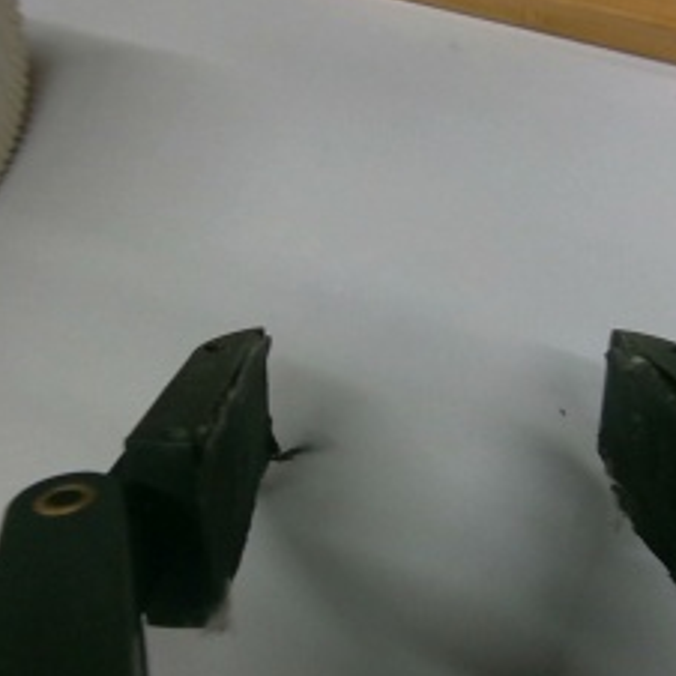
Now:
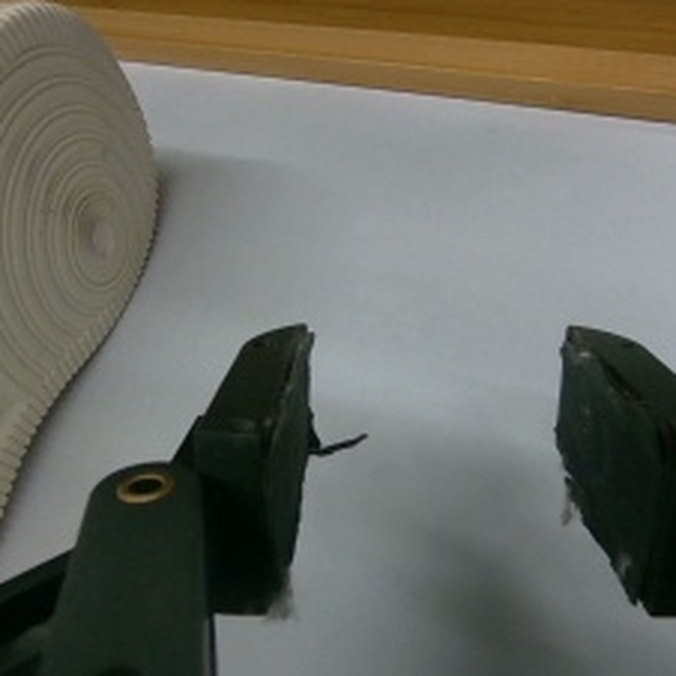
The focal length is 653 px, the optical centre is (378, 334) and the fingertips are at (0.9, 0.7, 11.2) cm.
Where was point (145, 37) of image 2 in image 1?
out of view
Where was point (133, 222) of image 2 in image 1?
out of view
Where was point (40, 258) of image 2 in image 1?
out of view
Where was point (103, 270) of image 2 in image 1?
out of view
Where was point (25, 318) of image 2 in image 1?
out of view
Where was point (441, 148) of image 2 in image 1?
[393, 61]
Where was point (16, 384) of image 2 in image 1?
out of view
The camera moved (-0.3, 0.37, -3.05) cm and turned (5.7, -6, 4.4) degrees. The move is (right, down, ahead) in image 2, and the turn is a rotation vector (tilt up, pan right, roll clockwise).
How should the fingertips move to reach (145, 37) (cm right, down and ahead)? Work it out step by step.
In image 1: out of view, so can't triangulate
Depth ≈ 24.7 cm
Right of the camera = (x − centre x) × depth / focal length = (145 − 378) × 24.7 / 653 = -8.8 cm
Down from the camera = (y − centre y) × depth / focal length = (37 − 334) × 24.7 / 653 = -11.2 cm
Offset = (right, down, depth) − fingertips = (-8.8, -11.2, 24.7) − (0.9, 0.7, 11.2) = (-9.7, -11.9, 13.5) cm
If I closed now, would that point be between the fingertips? no
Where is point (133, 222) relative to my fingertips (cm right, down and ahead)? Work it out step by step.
In image 1: out of view, so can't triangulate
Depth ≈ 17.6 cm
Right of the camera = (x − centre x) × depth / focal length = (133 − 378) × 17.6 / 653 = -6.6 cm
Down from the camera = (y − centre y) × depth / focal length = (222 − 334) × 17.6 / 653 = -3.0 cm
Offset = (right, down, depth) − fingertips = (-6.6, -3.0, 17.6) − (0.9, 0.7, 11.2) = (-7.5, -3.7, 6.4) cm
If I closed now, would that point be between the fingertips? no
